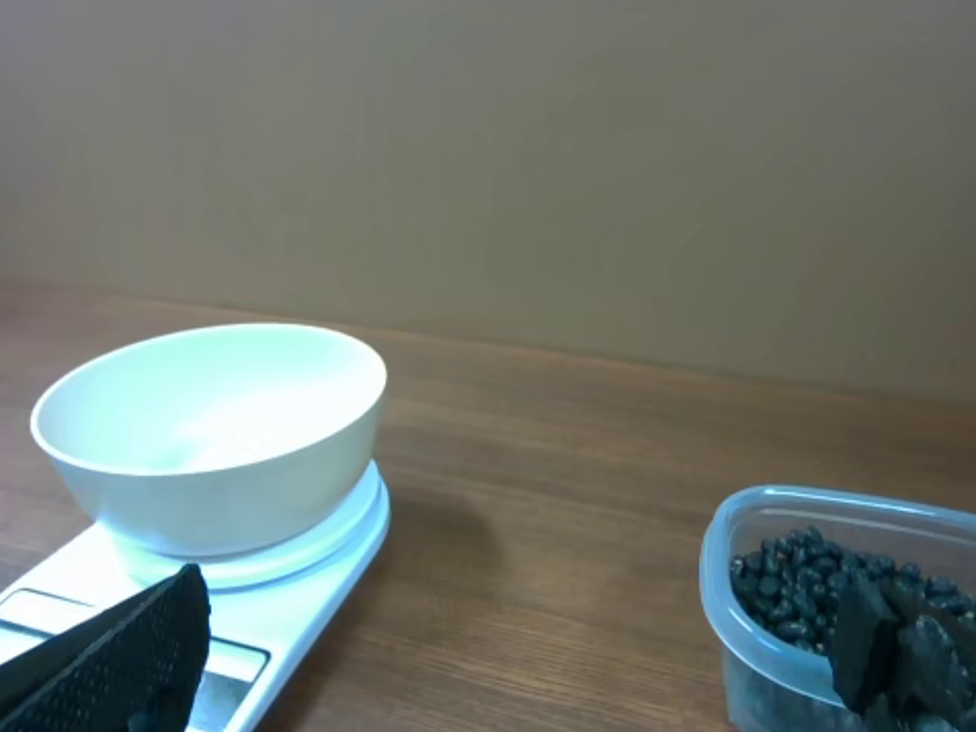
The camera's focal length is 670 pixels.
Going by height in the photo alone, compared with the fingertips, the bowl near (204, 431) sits higher.
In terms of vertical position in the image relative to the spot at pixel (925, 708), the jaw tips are further up.
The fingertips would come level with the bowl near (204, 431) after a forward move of 27.8 centimetres.
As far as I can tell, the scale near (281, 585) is 32.4 centimetres from the camera.
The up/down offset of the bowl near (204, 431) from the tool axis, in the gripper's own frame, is 13.2 centimetres down.
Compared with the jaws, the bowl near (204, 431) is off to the left.
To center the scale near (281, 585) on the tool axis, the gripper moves 12.4 centimetres left and 16.0 centimetres down.
